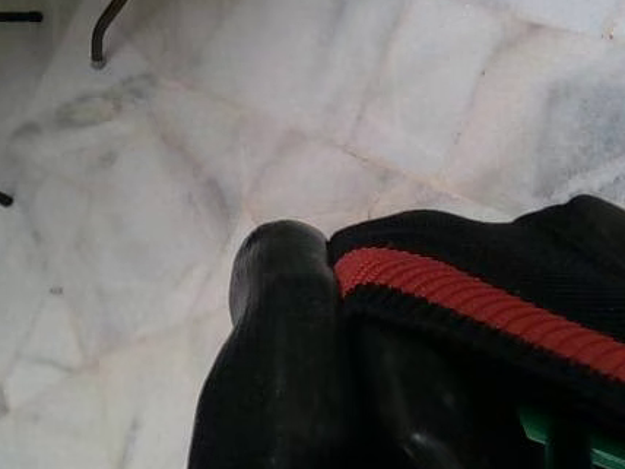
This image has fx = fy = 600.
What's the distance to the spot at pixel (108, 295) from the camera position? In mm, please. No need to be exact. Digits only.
979

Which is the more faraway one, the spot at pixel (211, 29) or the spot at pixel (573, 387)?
spot at pixel (211, 29)

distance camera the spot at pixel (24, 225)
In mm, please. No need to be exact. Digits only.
1105

